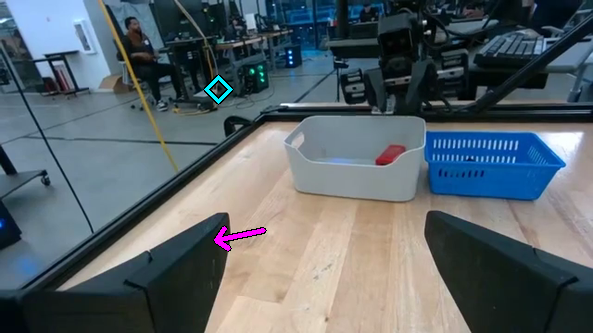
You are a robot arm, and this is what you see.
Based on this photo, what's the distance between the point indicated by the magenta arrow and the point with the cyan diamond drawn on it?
Around 468 centimetres, point to point.
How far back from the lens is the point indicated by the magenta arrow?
It's roughly 9 centimetres from the lens.
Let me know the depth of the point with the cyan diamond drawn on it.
Its depth is about 445 centimetres.
